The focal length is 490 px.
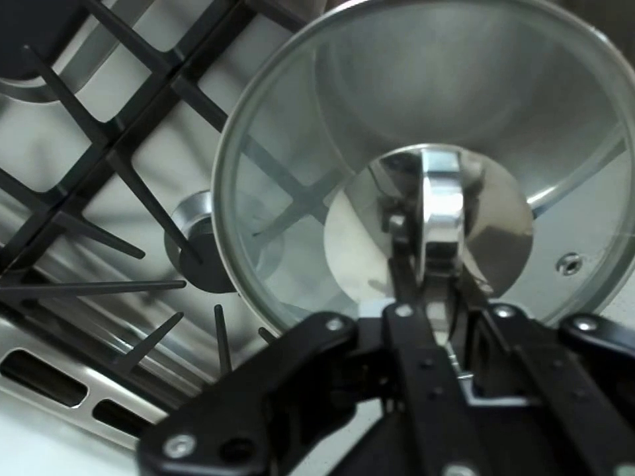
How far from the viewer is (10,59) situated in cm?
37.5

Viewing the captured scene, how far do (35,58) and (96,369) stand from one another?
27.7 centimetres

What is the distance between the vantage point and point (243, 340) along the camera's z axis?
50.6cm

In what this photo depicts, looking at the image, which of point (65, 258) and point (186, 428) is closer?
point (186, 428)

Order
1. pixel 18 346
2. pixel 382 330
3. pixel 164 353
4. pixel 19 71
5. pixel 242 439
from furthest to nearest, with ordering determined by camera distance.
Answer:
pixel 164 353
pixel 18 346
pixel 19 71
pixel 382 330
pixel 242 439

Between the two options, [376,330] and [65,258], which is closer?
[376,330]

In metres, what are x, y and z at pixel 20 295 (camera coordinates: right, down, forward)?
(-0.250, 0.048, 0.418)

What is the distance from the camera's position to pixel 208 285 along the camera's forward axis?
44.8cm

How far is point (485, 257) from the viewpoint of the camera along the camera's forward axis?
0.593 ft

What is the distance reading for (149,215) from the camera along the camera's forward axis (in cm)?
42.3

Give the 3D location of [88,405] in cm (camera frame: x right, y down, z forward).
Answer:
(-21.3, 15.7, 46.2)

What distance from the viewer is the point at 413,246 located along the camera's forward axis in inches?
6.65

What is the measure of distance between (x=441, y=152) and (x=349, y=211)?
0.040 m

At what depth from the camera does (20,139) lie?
412 millimetres

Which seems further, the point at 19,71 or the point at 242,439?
the point at 19,71

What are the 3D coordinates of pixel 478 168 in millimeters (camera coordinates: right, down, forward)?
(57, -25, 171)

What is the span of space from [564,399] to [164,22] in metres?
0.381

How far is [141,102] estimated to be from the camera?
36.4cm

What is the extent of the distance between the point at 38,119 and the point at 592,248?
41.5cm

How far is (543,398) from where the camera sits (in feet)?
0.286

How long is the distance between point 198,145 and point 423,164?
272 mm

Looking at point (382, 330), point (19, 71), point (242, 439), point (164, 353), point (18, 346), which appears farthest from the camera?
point (164, 353)

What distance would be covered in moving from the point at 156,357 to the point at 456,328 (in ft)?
1.384
